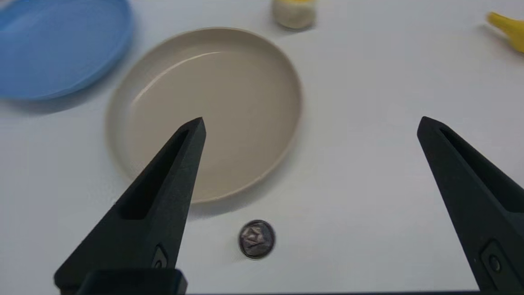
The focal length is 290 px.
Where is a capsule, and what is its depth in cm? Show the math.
Location: (256, 239)
Endpoints: (256, 220), (256, 259)
Apparent size = 259 − 220 = 39 px
Physical size ≈ 3.5 cm
Distance = focal length × physical size ÷ apparent size = 290 × 3.5 ÷ 39 = 26.0 cm
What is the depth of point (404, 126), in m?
0.319
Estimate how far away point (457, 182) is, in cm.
9.4
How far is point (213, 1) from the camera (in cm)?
41.9
